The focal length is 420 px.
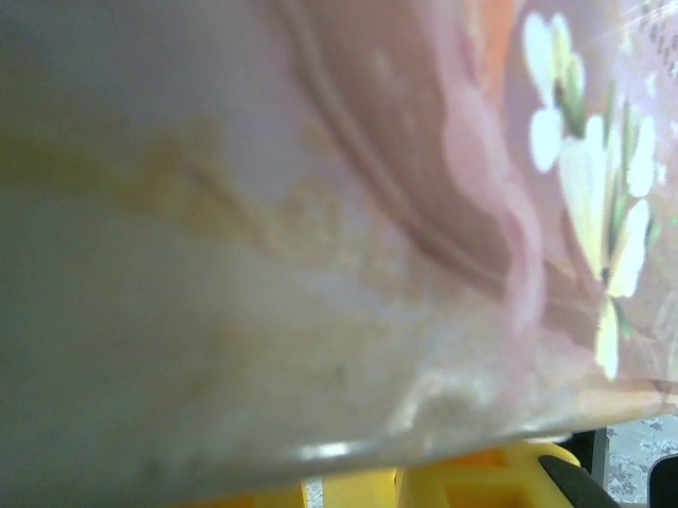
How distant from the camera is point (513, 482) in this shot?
5.5 centimetres
